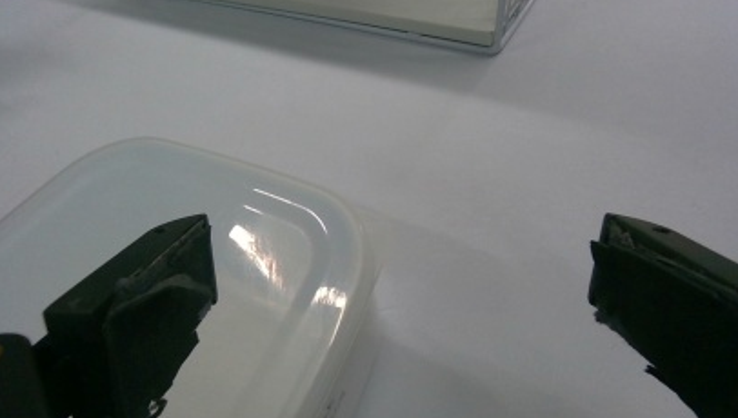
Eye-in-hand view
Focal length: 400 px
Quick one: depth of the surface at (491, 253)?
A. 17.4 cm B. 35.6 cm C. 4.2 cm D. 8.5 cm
A
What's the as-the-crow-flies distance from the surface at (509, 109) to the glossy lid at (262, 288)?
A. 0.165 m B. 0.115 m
A
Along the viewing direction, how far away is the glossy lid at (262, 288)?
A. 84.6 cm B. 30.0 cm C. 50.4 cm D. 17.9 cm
D
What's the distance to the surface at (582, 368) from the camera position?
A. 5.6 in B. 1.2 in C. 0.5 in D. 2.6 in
A
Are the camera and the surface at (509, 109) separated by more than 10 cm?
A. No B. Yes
B
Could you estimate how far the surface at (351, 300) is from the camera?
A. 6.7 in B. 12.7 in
A
